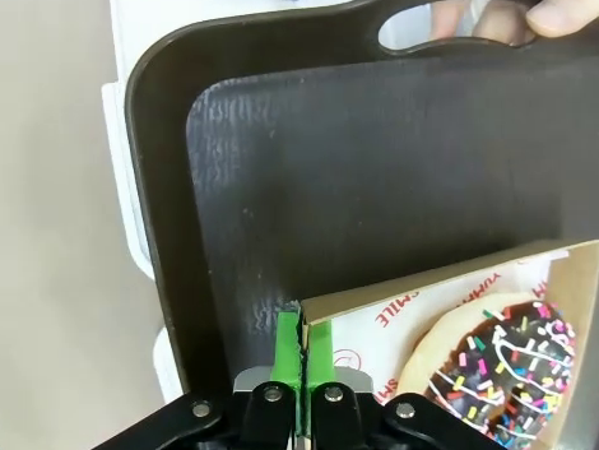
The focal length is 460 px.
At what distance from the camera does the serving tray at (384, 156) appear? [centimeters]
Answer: Close to 19.1 cm.
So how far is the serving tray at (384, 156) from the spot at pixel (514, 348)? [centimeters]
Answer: Close to 9.5 cm.
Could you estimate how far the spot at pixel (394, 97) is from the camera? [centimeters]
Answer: Maybe 19.0 cm.
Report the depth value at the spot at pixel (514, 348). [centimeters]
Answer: Looks like 15.9 cm.
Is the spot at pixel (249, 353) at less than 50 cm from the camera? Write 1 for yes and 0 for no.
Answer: 1
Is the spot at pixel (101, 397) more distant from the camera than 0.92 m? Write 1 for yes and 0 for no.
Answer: 0
